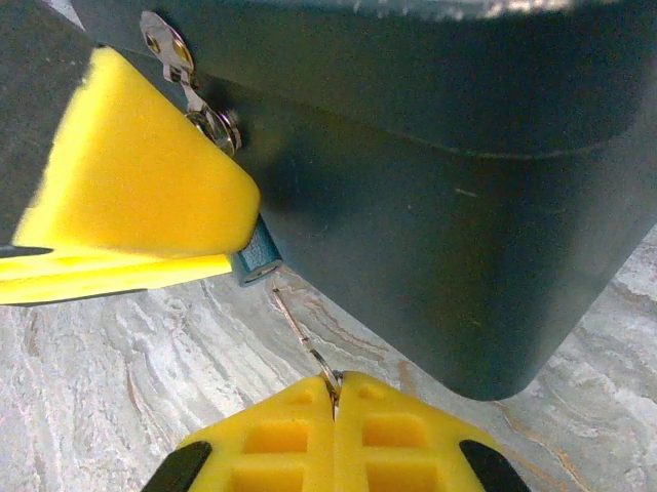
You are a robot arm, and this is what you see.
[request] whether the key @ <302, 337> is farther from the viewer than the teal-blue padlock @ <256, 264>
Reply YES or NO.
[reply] YES
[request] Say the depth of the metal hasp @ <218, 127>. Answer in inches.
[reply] roughly 3.7 in
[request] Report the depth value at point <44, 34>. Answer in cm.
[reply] roughly 6.2 cm
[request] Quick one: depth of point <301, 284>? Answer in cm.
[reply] roughly 17.8 cm
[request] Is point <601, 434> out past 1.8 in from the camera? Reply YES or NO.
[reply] YES
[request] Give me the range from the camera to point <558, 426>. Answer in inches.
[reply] roughly 4.6 in
